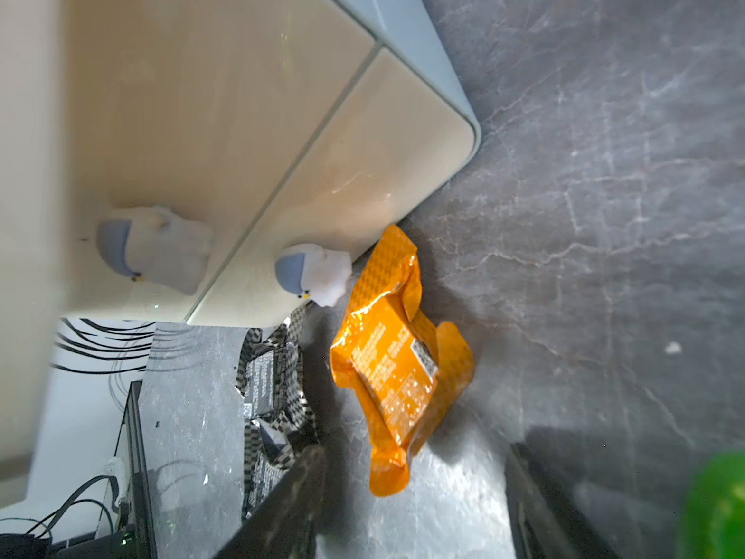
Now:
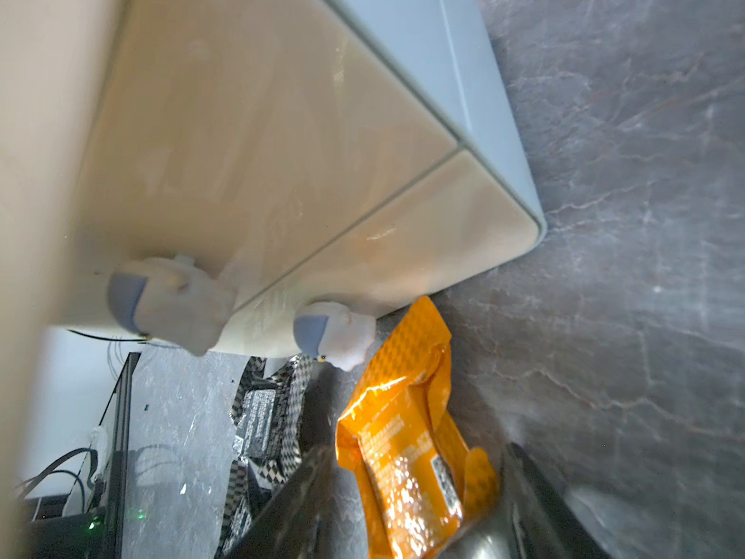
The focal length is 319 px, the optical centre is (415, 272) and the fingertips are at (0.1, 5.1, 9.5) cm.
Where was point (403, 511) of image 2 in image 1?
[394, 397]
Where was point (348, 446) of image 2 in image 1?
[344, 369]
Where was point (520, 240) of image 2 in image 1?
[460, 145]
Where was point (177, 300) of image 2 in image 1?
[161, 238]
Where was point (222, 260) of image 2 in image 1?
[200, 213]
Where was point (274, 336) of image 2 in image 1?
[264, 301]
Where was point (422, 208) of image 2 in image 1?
[361, 120]
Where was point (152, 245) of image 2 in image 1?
[131, 197]
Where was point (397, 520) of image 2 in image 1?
[390, 407]
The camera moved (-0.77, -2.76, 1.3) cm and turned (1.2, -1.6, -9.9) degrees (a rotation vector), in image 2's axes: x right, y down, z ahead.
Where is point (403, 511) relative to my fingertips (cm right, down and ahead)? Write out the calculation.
Match in image 1: (394, 397)
Lens distortion: small
Corrected for the turn = (394, 397) rotated by (-1.2, 1.6, 9.9) degrees = (381, 400)
Parallax in y = 400 − 511 = -111 px
Pixels from centre = 400 − 272 = 128 px
Depth = (focal length × move down − pixels from centre × move ahead) ÷ parallax = (319 × (-2.76) − 128 × 1.3) ÷ (-111) = (-880.44 − 166.4) ÷ (-111) = -1046.84 ÷ (-111) = 9.4 cm
Right of the camera ≈ -0.4 cm
Down from the camera ≈ 6.6 cm
Offset = (right, down, depth) − fingertips = (-0.4, 6.6, 9.4) − (0.1, 5.1, 9.5) = (-0.5, 1.5, -0.1) cm
Would closing now pinch that exact spot? maybe
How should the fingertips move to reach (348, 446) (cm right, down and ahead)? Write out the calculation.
Match in image 1: (344, 369)
Lens distortion: small
Corrected for the turn = (344, 369) rotated by (-1.2, 1.6, 9.9) degrees = (337, 363)
Parallax in y = 363 − 446 = -83 px
Pixels from centre = 363 − 272 = 91 px
Depth = (focal length × move down − pixels from centre × move ahead) ÷ parallax = (319 × (-2.76) − 91 × 1.3) ÷ (-83) = (-880.44 − 118.3) ÷ (-83) = -998.74 ÷ (-83) = 12.0 cm
Right of the camera ≈ -2.5 cm
Down from the camera ≈ 6.1 cm
Offset = (right, down, depth) − fingertips = (-2.5, 6.1, 12.0) − (0.1, 5.1, 9.5) = (-2.6, 1.0, 2.5) cm
Would closing now pinch that exact spot? no
